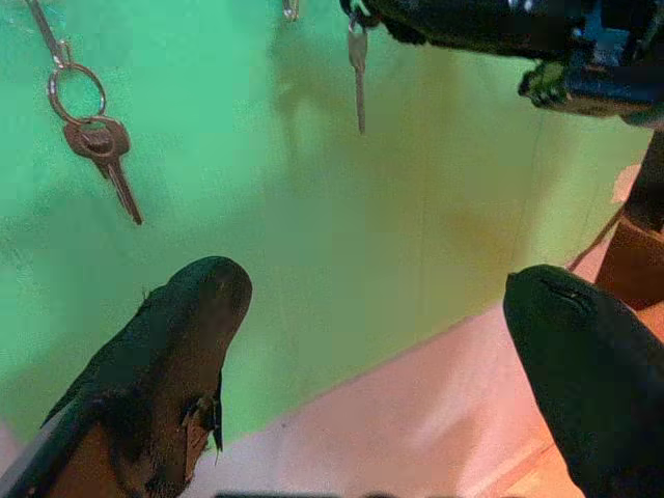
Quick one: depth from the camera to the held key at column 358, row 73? 22.8 centimetres
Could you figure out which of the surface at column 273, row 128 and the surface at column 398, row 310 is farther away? the surface at column 398, row 310
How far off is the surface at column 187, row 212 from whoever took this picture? 21.6 centimetres
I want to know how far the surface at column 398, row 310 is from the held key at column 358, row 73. 19.7 centimetres
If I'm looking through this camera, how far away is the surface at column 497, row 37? 12.6 centimetres
